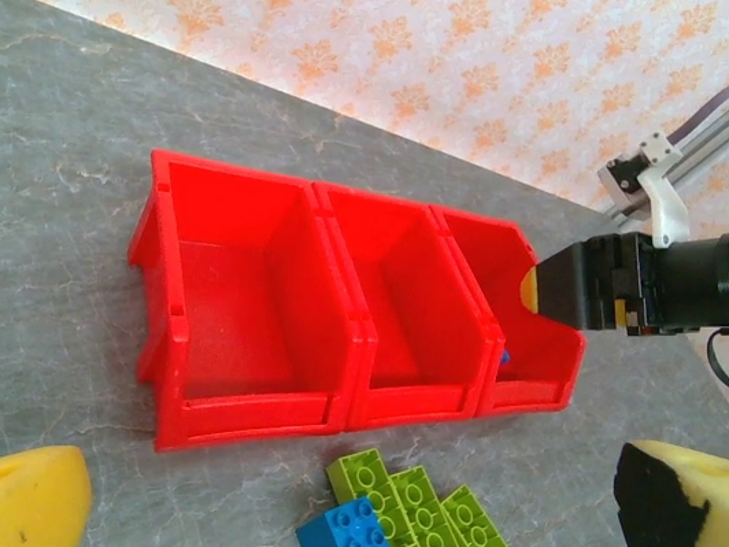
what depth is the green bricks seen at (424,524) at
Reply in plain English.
35.6 centimeters.

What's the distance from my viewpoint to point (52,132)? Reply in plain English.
That's 40.6 centimeters.

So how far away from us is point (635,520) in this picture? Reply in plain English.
Roughly 8.8 centimeters from the viewpoint.

